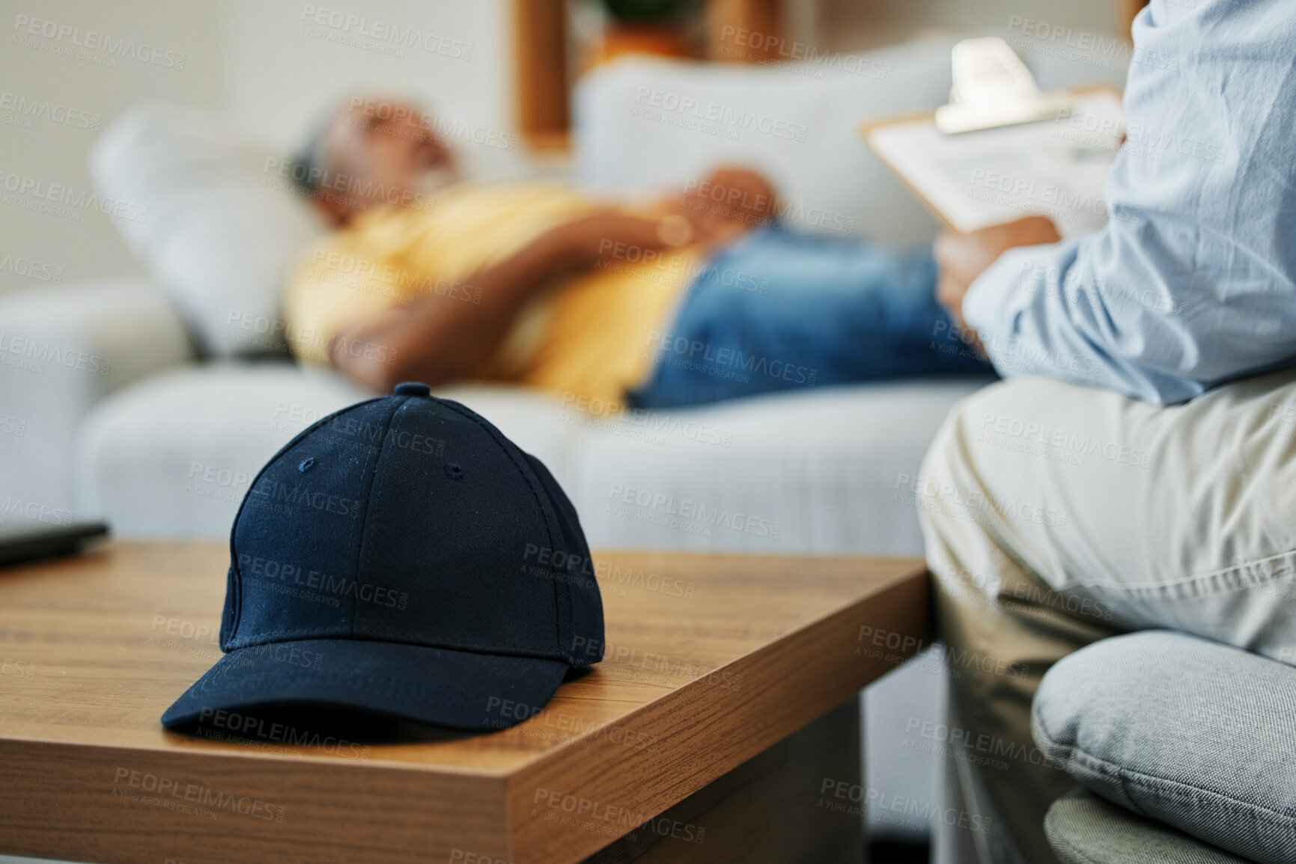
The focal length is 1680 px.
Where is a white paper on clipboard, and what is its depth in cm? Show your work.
Pixel: (1010, 164)
Endpoints: (891, 167), (1111, 162)
Size in pixels = √((1111 - 891)² + (167 - 162)²) = 220 px
Physical size ≈ 19.1 cm
Distance from the camera = focal length × physical size / size in pixels = 1680 × 19.1 / 220 = 145.9 cm
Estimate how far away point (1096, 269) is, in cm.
119.0
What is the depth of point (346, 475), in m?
1.079
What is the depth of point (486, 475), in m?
1.091
